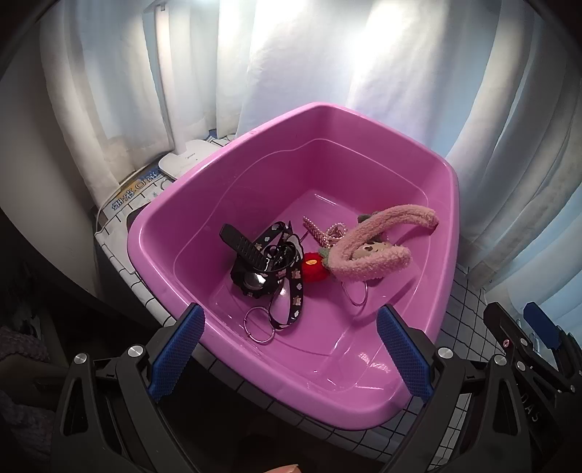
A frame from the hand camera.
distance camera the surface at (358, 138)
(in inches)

12.7 inches.

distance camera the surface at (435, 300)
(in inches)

5.6 inches.

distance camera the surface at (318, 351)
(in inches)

11.2 inches.

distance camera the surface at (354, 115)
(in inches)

11.8 inches.

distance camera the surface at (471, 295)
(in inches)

13.7 inches.

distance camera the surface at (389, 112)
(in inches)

11.1 inches.

